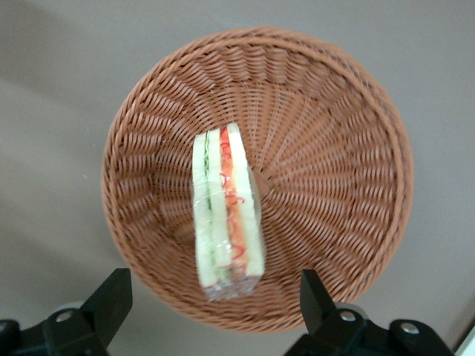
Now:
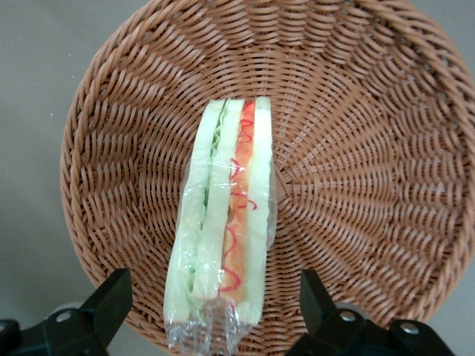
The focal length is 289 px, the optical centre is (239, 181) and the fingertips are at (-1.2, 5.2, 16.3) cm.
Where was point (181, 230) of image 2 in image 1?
[198, 229]
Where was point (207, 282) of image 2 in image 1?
[222, 256]
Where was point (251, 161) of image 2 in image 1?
[233, 171]
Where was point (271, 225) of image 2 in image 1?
[257, 210]
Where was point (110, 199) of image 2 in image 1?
[144, 225]
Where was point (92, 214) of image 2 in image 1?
[135, 239]
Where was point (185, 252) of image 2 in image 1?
[204, 241]
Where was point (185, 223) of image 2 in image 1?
[199, 224]
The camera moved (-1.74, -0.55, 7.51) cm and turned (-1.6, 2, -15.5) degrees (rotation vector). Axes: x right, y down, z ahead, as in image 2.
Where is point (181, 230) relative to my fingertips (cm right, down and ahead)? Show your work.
Same point in image 1: (198, 229)
Lens distortion: small
Without the rotation = (198, 229) rotated by (1.6, -2, 15.5) degrees = (178, 207)
Shift in y = 207 − 230 = -23 px
Pixels from centre = 207 − 181 = 26 px
Depth = (focal length × move down − pixels from centre × move ahead) ÷ shift = (289 × (-0.55) − 26 × 7.51) ÷ (-23) = (-158.95 − 195.26) ÷ (-23) = -354.21 ÷ (-23) = 15.4 cm
Right of the camera = (x − centre x) × depth ÷ focal length = (181 − 239) × 15.4 ÷ 289 = -3.1 cm
Down from the camera = (y − centre y) × depth ÷ focal length = (230 − 181) × 15.4 ÷ 289 = 2.6 cm
Offset = (right, down, depth) − fingertips = (-3.1, 2.6, 15.4) − (-1.2, 5.2, 16.3) = (-1.9, -2.6, -0.9) cm
Would closing now pinch that exact spot? no
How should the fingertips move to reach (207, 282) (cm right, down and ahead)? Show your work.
Same point in image 1: (222, 256)
Lens distortion: small
Without the rotation = (222, 256) rotated by (1.6, -2, 15.5) degrees = (194, 239)
Shift in y = 239 − 282 = -43 px
Pixels from centre = 239 − 181 = 58 px
Depth = (focal length × move down − pixels from centre × move ahead) ÷ shift = (289 × (-0.55) − 58 × 7.51) ÷ (-43) = (-158.95 − 435.58) ÷ (-43) = -594.53 ÷ (-43) = 13.8 cm
Right of the camera = (x − centre x) × depth ÷ focal length = (207 − 239) × 13.8 ÷ 289 = -1.5 cm
Down from the camera = (y − centre y) × depth ÷ focal length = (282 − 181) × 13.8 ÷ 289 = 4.8 cm
Offset = (right, down, depth) − fingertips = (-1.5, 4.8, 13.8) − (-1.2, 5.2, 16.3) = (-0.3, -0.4, -2.5) cm
Would closing now pinch that exact spot? yes
